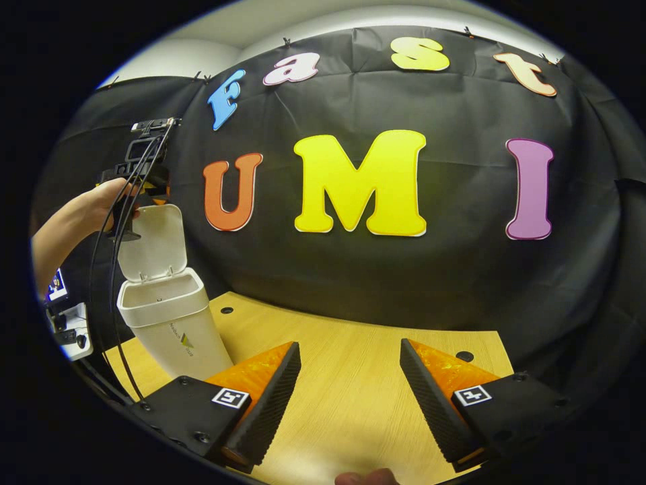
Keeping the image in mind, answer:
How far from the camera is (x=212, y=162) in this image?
0.717m

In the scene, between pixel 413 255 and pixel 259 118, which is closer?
pixel 413 255

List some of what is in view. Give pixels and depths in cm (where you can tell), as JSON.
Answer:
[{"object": "wooden table", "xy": [350, 411], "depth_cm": 30.6}, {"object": "white bin", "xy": [171, 323]}]

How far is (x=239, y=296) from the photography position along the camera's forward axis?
0.842 metres

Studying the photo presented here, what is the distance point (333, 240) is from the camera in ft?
1.889

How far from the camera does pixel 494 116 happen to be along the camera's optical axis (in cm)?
32.0

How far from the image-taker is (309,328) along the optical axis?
625mm

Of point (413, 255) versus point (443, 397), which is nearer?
point (443, 397)

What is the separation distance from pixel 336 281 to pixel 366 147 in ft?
1.402

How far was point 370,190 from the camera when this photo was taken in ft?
1.656

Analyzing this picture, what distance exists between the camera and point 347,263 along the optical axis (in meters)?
0.578

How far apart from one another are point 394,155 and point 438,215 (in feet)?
0.637

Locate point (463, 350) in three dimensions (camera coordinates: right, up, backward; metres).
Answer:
(0.380, -0.344, -0.431)

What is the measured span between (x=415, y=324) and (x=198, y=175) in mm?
1030

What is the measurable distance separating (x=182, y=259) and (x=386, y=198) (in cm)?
55.4

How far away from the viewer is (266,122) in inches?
23.76

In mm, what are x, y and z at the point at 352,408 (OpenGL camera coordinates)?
(44, -387, -313)
